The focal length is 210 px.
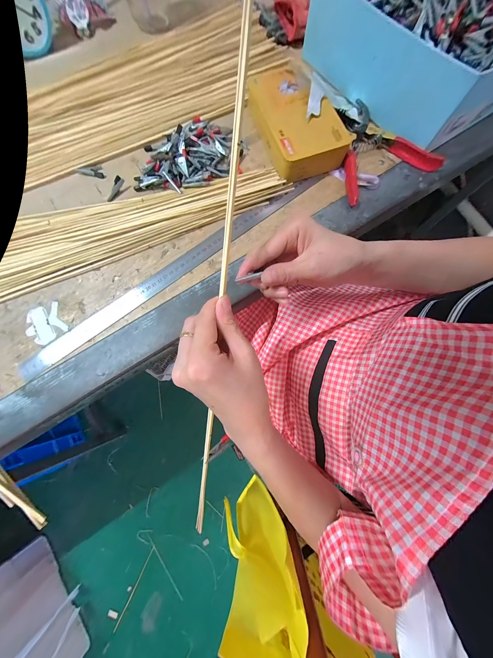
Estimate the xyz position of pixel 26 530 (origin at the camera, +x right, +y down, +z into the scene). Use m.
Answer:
(-0.790, 0.723, 0.764)

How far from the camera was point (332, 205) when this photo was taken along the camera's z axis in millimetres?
327

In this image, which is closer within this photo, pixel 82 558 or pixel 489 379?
pixel 489 379

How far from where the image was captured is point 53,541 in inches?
31.20

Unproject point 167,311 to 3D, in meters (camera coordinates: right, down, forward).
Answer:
(-0.111, -0.025, 0.299)

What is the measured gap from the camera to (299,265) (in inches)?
8.23

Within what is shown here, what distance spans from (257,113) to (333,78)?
16.1 centimetres

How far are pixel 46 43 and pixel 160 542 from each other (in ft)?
4.530

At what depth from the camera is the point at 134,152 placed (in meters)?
0.357

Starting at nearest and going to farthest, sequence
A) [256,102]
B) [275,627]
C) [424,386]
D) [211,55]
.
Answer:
[424,386] → [275,627] → [256,102] → [211,55]

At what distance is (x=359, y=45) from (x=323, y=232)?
0.350 meters

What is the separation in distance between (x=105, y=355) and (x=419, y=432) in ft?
1.150

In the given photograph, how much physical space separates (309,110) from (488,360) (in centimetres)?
38.7

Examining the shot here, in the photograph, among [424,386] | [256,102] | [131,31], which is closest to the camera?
[424,386]

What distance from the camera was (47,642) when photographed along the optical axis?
0.641 metres

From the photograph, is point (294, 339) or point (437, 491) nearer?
point (437, 491)

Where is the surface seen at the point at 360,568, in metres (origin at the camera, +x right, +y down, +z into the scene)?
(0.085, 0.179, 0.159)

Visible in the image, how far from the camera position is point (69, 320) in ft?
0.986

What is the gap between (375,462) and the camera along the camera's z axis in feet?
0.642

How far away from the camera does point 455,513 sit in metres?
0.118

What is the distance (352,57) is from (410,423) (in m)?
0.518

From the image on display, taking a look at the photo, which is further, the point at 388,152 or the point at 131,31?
the point at 131,31

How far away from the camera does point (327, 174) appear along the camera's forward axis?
0.342 m
